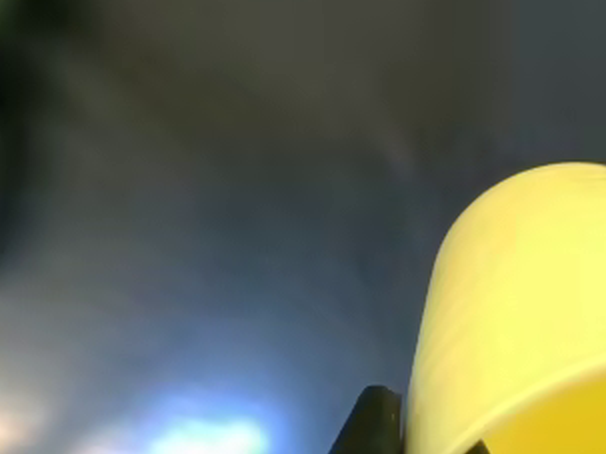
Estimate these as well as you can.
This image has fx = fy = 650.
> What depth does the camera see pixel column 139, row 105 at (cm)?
Looks like 26.5 cm.
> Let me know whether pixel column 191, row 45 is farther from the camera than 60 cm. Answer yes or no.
no
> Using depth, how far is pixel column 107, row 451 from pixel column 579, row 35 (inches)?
Straight line: 11.0 in.
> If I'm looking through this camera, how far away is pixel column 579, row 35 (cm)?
The camera is 30.1 cm from pixel column 579, row 35.
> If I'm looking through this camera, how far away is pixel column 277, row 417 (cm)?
Approximately 27.6 cm.
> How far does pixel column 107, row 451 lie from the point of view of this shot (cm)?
26.4 cm from the camera.
